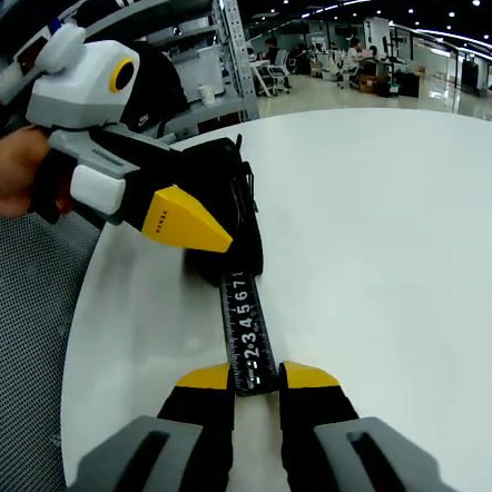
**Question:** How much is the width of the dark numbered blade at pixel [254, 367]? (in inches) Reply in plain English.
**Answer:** The real-world width of the dark numbered blade at pixel [254, 367] is close to 0.9 in.

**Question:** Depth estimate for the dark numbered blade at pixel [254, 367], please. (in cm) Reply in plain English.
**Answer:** The camera is separated from the dark numbered blade at pixel [254, 367] by 11.3 cm.

